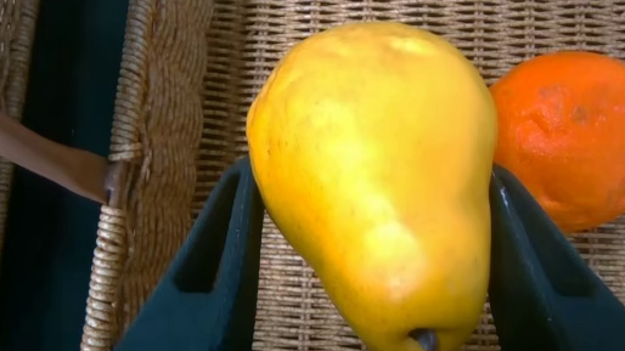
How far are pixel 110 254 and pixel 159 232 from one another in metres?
0.029

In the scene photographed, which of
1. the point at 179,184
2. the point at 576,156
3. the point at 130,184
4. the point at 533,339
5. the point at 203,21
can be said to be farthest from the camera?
the point at 203,21

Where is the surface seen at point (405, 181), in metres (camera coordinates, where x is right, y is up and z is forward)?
(0.020, -0.001, 0.085)

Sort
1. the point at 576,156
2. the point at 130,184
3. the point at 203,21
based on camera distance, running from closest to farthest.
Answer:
the point at 576,156
the point at 130,184
the point at 203,21

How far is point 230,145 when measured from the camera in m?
0.213

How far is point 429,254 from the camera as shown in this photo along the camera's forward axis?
3.16 inches

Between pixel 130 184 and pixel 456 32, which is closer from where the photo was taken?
pixel 130 184

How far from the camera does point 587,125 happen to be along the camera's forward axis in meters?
0.128

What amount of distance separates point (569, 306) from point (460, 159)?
0.039m

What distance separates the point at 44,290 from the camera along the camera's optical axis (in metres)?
0.216

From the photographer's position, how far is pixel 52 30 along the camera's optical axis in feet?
0.781

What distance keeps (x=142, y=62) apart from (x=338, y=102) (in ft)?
0.326

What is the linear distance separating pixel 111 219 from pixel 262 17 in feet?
0.450

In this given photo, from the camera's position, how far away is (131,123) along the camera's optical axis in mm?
152

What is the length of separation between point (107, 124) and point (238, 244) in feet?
0.546

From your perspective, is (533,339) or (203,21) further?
(203,21)

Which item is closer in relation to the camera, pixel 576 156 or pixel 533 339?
pixel 533 339

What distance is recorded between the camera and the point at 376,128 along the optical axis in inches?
3.46

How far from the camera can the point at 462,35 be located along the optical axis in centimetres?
21.2

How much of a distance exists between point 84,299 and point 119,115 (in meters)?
0.118

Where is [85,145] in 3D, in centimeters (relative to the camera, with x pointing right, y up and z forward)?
(-12.4, 1.7, 22.5)

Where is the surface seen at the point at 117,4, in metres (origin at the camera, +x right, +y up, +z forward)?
(-0.112, 0.099, 0.238)

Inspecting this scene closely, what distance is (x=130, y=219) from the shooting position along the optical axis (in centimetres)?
15.2
